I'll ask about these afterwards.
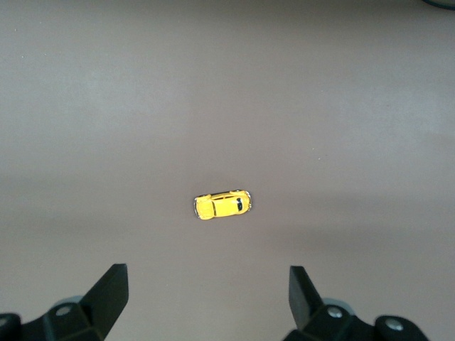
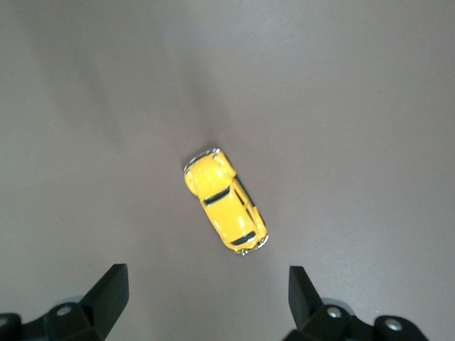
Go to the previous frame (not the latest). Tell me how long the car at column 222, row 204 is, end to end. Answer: Best guess, 110 mm.
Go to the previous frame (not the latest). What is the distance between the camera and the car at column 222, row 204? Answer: Maybe 518 mm.
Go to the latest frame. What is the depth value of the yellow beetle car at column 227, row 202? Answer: Maybe 248 mm.
